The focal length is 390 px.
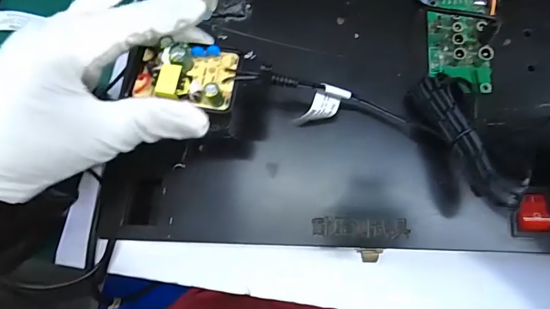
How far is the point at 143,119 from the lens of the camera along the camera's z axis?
0.674 feet

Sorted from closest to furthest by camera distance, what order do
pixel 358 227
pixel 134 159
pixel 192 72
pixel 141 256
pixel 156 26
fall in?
pixel 156 26
pixel 192 72
pixel 358 227
pixel 134 159
pixel 141 256

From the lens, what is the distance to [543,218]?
220 mm

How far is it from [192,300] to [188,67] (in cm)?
28.3

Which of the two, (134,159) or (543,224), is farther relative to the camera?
(134,159)

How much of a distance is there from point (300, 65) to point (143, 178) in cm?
12.9

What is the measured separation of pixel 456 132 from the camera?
7.99 inches

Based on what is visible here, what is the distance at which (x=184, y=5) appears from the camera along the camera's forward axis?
190mm

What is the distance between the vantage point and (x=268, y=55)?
27.8 centimetres

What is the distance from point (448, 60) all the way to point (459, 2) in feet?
0.146

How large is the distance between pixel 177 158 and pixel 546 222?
0.234 metres

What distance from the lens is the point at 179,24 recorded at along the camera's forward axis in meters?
0.190

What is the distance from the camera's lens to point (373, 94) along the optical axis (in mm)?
259

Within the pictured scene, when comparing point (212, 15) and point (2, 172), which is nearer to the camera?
point (2, 172)

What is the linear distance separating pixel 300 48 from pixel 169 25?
0.381 ft

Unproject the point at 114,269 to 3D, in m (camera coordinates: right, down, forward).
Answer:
(-0.118, 0.085, 0.319)

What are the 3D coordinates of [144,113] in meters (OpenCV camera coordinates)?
(-0.064, -0.021, 0.204)

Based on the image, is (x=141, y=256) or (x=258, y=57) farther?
(x=141, y=256)

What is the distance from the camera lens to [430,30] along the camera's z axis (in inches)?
10.01

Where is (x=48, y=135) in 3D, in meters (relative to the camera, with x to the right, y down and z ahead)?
(-0.103, -0.010, 0.196)

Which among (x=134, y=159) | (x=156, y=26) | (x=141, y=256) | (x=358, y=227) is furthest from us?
(x=141, y=256)

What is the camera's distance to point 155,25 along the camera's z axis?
0.186 m
